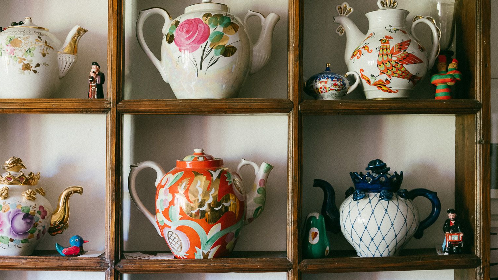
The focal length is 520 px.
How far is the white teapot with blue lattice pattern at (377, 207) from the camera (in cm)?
137.6
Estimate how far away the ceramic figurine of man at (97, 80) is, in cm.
140.2
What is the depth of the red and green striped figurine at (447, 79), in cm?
137.6
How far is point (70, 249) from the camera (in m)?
1.382
